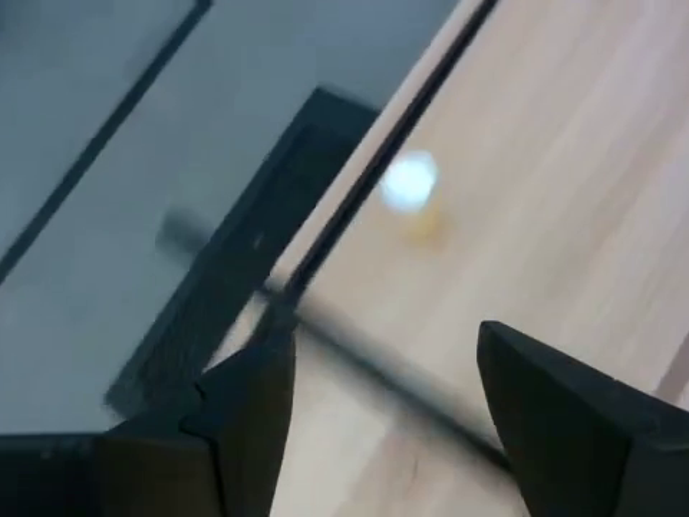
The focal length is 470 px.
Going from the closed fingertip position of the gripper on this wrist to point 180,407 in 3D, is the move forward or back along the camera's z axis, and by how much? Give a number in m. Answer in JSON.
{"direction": "back", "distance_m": 0.043}

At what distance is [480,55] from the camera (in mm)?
327

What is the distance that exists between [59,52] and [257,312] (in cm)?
209.9

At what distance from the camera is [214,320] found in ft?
2.237

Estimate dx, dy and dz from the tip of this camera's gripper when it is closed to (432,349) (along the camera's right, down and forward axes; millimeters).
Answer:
(42, 34, 164)

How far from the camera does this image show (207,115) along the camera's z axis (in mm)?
1574

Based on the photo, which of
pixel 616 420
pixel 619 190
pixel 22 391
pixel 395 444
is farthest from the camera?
pixel 22 391

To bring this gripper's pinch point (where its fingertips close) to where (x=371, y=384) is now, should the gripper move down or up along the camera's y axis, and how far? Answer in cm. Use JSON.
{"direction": "down", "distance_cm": 6.6}

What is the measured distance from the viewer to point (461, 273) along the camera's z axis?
0.284 m

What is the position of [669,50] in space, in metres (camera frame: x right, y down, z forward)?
(0.205, -0.131, 0.293)

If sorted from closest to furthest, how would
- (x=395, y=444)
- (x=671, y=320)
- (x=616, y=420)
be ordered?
(x=616, y=420), (x=671, y=320), (x=395, y=444)

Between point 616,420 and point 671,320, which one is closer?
point 616,420

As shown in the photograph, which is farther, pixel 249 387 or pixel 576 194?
pixel 576 194

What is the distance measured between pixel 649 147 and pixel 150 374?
0.665 meters

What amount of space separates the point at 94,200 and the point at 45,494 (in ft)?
5.870

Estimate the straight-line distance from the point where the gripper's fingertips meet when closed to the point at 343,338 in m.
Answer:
0.185

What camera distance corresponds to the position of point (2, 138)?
1827 mm

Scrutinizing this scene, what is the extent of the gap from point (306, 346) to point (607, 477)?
0.287m

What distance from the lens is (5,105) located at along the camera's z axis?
188.1 centimetres

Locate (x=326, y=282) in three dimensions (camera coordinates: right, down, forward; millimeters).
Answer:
(-12, 16, 304)

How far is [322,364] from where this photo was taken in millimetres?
332

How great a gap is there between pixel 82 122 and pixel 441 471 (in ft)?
6.196

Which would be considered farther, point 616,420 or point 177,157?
point 177,157

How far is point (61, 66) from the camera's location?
186.2cm

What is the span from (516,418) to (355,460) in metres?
0.245

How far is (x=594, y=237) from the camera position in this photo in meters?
0.271

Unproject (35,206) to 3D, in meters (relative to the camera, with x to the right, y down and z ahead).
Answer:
(-1.123, -0.189, 1.668)
